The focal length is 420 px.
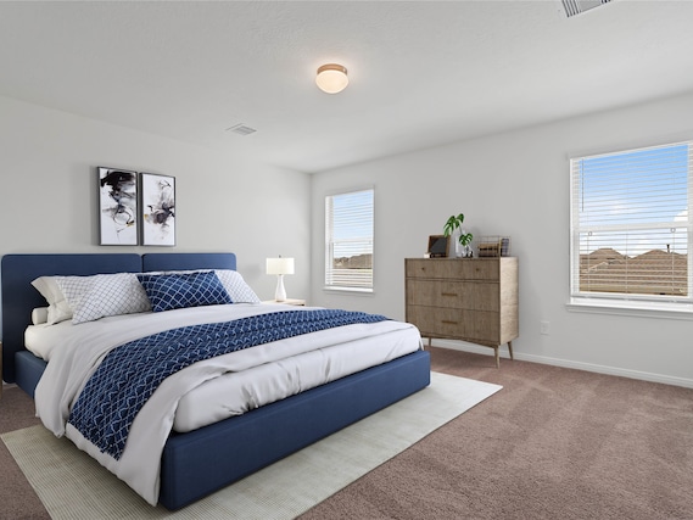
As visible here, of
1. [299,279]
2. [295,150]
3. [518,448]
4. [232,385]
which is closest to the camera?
[232,385]

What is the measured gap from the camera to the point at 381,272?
557 centimetres

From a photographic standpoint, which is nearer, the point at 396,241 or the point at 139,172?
the point at 139,172

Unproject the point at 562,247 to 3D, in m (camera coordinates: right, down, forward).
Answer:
(2.12, -0.12, 4.15)

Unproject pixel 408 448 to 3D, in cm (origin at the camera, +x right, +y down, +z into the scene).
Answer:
(35, 106, 234)

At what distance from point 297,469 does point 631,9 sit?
304 cm

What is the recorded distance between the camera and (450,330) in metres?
4.32

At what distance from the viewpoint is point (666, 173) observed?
3.62 meters

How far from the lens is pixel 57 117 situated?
3.71m

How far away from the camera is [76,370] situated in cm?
233

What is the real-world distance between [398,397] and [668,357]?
95.3 inches

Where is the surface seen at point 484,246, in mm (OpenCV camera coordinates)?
(1431, -140, 4374)

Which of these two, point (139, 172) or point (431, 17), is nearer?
point (431, 17)

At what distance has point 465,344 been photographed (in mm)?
4794

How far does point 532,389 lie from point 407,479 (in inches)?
73.2

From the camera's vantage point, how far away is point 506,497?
1888mm

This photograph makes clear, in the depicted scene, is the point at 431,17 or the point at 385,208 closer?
the point at 431,17

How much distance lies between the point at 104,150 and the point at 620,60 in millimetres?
4404

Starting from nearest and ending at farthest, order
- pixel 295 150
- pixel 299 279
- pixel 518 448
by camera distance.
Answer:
pixel 518 448
pixel 295 150
pixel 299 279

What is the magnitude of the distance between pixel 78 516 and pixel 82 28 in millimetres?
2568

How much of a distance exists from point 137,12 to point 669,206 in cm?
421

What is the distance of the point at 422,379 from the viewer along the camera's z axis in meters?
3.26

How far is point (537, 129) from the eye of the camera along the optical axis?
4.27m
